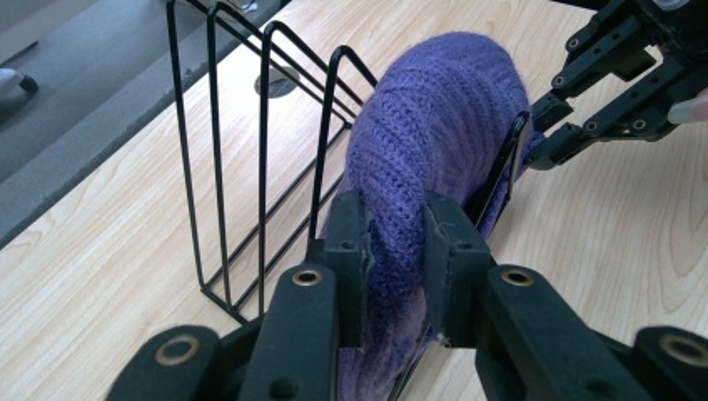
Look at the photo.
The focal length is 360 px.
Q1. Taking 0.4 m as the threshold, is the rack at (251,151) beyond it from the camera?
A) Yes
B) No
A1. B

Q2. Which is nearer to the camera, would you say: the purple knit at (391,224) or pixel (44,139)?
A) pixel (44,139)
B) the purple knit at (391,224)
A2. B

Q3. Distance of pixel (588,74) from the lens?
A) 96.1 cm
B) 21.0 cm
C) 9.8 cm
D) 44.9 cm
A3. B

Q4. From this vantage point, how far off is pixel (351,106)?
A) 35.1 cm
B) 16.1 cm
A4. A

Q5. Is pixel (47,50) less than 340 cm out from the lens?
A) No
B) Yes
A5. B

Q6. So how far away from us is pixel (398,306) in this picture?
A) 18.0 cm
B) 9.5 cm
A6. B

